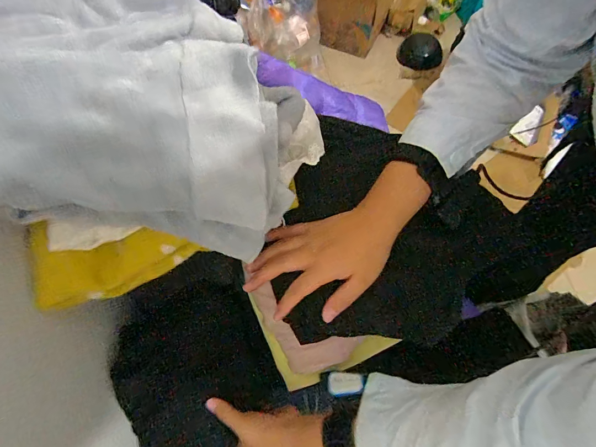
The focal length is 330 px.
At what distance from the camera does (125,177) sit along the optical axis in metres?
0.260

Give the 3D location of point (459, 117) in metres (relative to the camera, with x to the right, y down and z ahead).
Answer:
(0.159, -0.103, 0.325)

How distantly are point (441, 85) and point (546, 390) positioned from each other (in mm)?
283

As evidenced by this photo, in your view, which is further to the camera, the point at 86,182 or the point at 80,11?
the point at 80,11

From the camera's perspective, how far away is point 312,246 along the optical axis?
34.4cm

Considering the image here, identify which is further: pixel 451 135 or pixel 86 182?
pixel 451 135

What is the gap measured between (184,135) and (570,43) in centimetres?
32.6

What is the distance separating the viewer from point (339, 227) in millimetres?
346

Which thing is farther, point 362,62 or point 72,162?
point 362,62

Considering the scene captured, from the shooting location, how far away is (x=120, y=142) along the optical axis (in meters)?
0.257

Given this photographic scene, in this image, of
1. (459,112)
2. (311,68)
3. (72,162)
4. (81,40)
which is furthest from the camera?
(311,68)

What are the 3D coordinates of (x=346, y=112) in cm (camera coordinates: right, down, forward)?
(11.0, -24.8, 74.4)

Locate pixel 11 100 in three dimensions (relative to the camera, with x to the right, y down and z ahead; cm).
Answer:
(-21.3, -9.2, 24.7)

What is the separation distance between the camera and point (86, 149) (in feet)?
0.832

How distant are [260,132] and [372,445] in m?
0.294

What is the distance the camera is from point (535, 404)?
22.7cm

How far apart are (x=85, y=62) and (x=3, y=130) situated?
80 millimetres

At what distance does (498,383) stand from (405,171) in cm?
20.5

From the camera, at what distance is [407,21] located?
56.72 inches

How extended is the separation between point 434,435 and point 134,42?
0.436 metres

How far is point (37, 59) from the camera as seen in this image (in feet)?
0.832

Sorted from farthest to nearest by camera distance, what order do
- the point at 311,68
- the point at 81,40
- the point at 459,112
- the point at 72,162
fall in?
the point at 311,68
the point at 459,112
the point at 81,40
the point at 72,162

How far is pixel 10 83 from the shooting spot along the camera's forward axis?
24.7 centimetres
